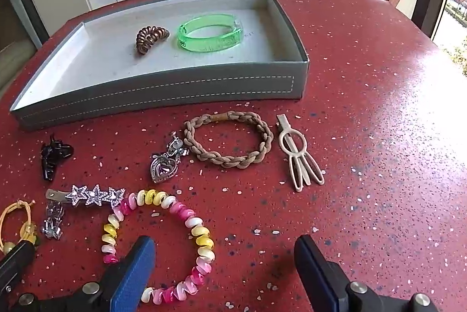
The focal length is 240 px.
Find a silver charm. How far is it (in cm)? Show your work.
Pixel: (163, 167)
Opposite edges: (152, 178), (183, 143)
Size in pixels = sqrt((183 - 152)^2 + (178 - 143)^2) = 47 px
Actual size ≈ 3.1 cm
Depth = focal length * actual size / size in pixels = 240 * 3.1 / 47 = 15.8 cm
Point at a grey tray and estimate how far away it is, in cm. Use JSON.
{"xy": [96, 74], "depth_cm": 23.2}
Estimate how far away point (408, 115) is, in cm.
16.8
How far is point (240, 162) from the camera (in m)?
0.15
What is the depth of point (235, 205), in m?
0.14
